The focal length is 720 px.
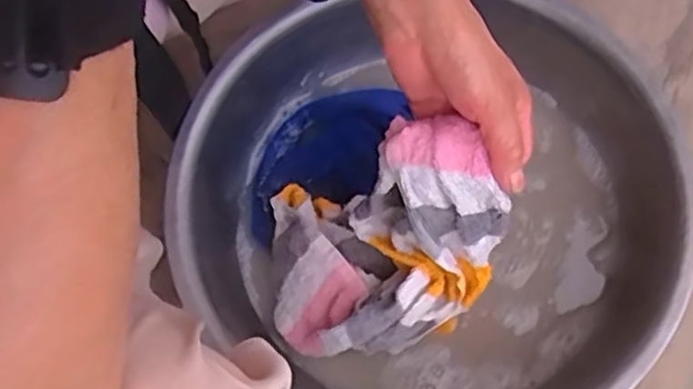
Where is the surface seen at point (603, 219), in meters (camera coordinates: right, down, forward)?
(0.206, 0.020, 0.568)

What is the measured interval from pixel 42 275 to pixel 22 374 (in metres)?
0.03

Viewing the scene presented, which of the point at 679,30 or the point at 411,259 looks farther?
the point at 679,30

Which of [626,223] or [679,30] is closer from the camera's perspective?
[626,223]

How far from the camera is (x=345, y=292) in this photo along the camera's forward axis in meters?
0.51

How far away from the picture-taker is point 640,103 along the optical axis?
0.52 meters

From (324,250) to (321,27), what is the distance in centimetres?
18.5

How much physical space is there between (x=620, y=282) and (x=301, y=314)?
233 mm

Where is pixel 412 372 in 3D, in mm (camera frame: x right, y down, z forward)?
(49, 132, 529)

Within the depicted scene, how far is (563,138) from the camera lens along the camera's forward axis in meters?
0.59

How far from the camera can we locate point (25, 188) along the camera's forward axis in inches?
7.01

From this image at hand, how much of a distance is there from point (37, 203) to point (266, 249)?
1.281 ft

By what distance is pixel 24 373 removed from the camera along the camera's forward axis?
0.655 feet

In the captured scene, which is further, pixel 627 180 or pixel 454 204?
pixel 627 180

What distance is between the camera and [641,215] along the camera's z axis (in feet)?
1.71

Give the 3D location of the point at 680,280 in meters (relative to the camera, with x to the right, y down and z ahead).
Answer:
(0.219, 0.056, 0.462)

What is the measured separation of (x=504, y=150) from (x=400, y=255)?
0.11 m

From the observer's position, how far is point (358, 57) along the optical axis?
60.4 centimetres

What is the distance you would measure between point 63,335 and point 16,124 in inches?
2.36

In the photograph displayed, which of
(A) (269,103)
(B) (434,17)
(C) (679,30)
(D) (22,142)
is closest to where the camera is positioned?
(D) (22,142)

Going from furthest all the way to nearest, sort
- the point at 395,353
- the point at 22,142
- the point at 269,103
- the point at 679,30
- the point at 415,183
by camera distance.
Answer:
the point at 679,30 > the point at 269,103 > the point at 395,353 > the point at 415,183 > the point at 22,142

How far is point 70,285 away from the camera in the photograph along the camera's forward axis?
19.5 centimetres

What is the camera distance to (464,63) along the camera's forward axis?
38.4 centimetres
